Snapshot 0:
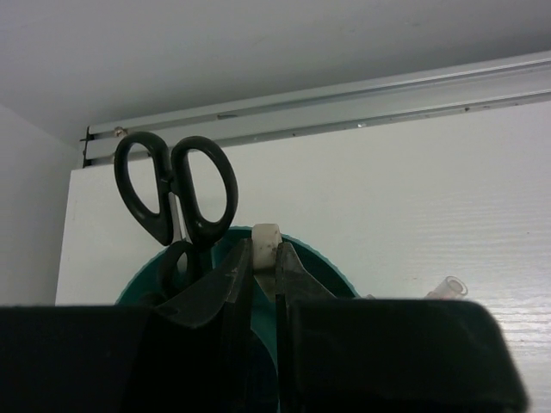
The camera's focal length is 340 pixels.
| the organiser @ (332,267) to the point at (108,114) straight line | 33.1 centimetres |
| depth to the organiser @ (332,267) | 16.3 centimetres |
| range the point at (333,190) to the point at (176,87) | 19.4 centimetres |
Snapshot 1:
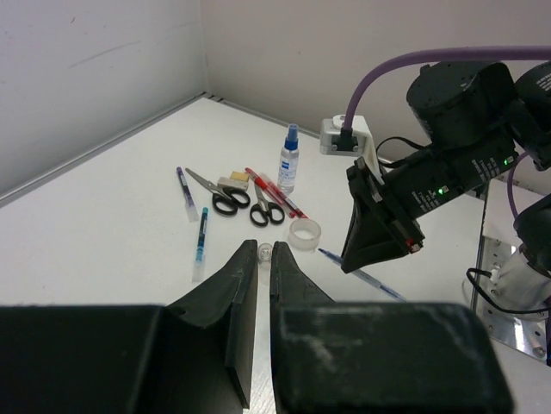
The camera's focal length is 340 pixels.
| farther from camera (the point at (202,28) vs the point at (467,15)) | the point at (202,28) |
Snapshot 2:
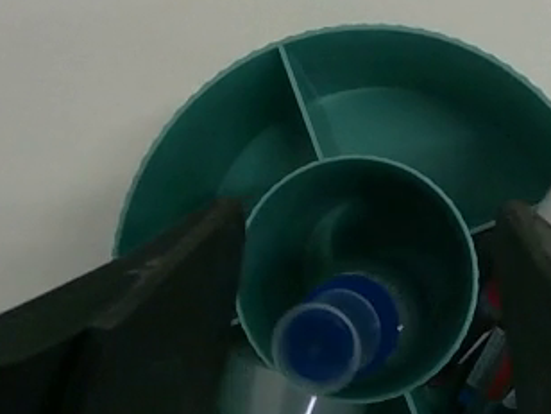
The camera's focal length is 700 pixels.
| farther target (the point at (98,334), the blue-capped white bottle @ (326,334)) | the blue-capped white bottle @ (326,334) |
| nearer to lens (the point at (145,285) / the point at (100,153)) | the point at (145,285) |
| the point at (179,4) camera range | 32.2 centimetres |
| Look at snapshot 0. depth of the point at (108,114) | 37.4 centimetres |
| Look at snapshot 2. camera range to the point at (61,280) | 32.3 centimetres |
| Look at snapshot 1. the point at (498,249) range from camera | 55.5 centimetres |
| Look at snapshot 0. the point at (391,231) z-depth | 25.6 centimetres |
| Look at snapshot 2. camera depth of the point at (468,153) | 23.8 centimetres |
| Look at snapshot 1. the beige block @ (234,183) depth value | 60.9 centimetres |
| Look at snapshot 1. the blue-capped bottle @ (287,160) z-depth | 57.2 centimetres |
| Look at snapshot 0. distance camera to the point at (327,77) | 33.3 centimetres |
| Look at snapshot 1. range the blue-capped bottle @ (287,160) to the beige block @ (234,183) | 10.8 centimetres |
